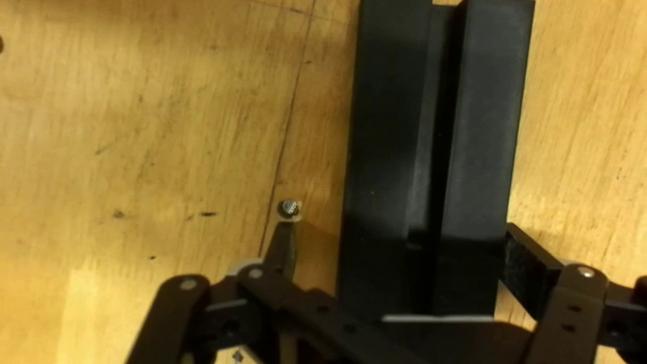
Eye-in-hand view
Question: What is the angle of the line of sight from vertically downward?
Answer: 7 deg

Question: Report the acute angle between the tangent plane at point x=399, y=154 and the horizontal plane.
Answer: 2 deg

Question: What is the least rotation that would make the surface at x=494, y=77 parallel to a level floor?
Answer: 2 deg

